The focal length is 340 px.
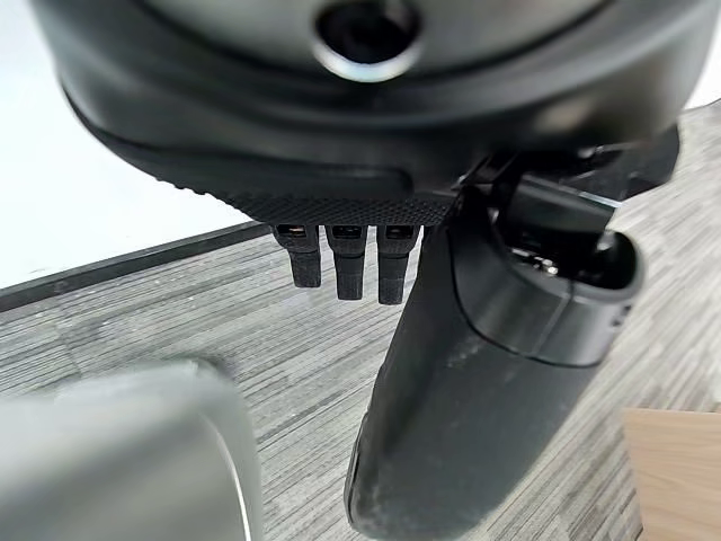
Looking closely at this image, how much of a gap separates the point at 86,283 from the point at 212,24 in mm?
619

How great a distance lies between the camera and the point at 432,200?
0.066 m

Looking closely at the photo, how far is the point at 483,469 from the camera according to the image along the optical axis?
0.067 metres

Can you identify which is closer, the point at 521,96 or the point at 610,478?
the point at 521,96

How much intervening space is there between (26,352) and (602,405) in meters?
1.323

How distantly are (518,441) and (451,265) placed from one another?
36 mm

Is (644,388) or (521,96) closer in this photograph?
(521,96)

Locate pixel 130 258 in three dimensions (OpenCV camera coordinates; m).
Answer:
(-0.374, -0.039, 0.519)

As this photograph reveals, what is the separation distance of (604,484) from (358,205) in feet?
4.105

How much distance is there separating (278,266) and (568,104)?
0.636m

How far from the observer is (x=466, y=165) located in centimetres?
5.4

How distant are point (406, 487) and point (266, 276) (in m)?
0.597

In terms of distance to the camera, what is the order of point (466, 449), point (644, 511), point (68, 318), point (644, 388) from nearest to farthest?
point (466, 449) < point (68, 318) < point (644, 511) < point (644, 388)

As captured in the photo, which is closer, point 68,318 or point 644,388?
point 68,318

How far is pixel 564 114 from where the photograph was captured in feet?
0.151

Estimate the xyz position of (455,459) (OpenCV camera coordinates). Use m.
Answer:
(0.016, 0.035, 0.067)

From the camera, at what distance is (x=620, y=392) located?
107.9 centimetres

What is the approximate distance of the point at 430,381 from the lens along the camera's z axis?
0.063 meters

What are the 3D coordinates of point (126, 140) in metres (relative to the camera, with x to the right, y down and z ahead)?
(-0.038, -0.022, 0.052)

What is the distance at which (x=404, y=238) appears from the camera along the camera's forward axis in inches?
4.57

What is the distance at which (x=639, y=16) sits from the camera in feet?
0.128

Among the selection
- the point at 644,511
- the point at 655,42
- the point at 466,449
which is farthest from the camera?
the point at 644,511

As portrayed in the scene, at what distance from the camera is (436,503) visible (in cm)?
7.4
